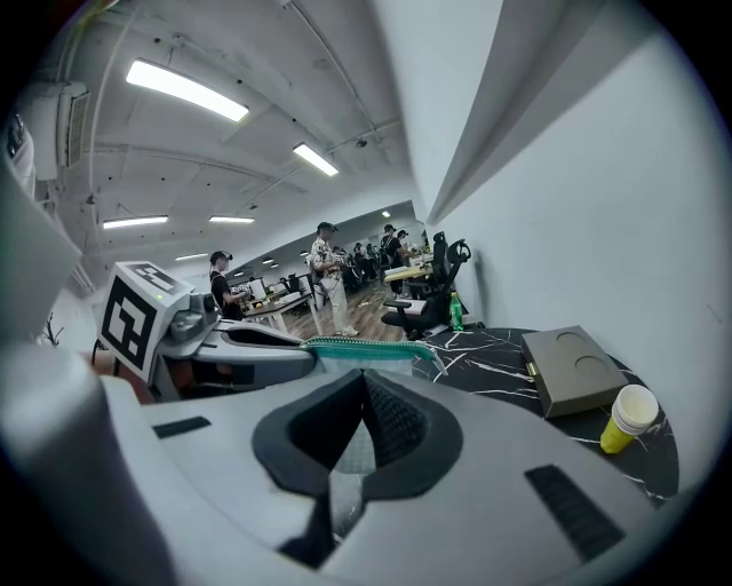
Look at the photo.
Query: Is point (332, 341) or is point (482, 222) the farther one from the camera?
Result: Point (482, 222)
Query: How far back from the lens is point (352, 346) in m?
Result: 0.157 m
Query: Which would the camera see as farther away: point (492, 161) or point (371, 244)?
Result: Point (371, 244)
Query: What's the depth to point (356, 284) in m?
Result: 5.372 m
Query: Quick one: depth of point (278, 369) in m?
Result: 0.130 m
